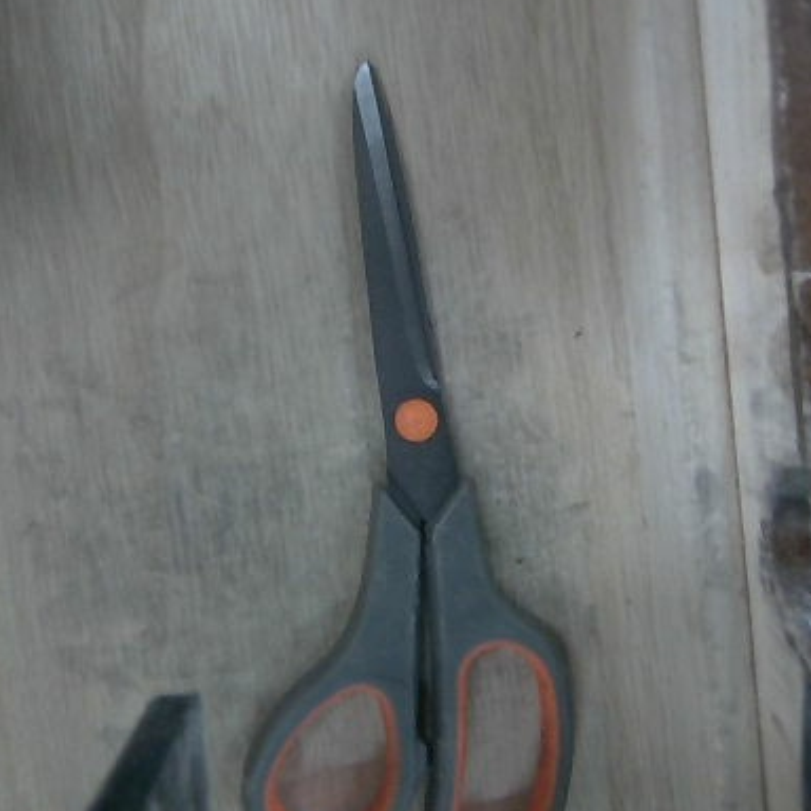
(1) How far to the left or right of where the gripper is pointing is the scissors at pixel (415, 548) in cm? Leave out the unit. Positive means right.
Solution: -1.5
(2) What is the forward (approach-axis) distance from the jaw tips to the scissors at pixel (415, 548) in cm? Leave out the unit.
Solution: 6.8
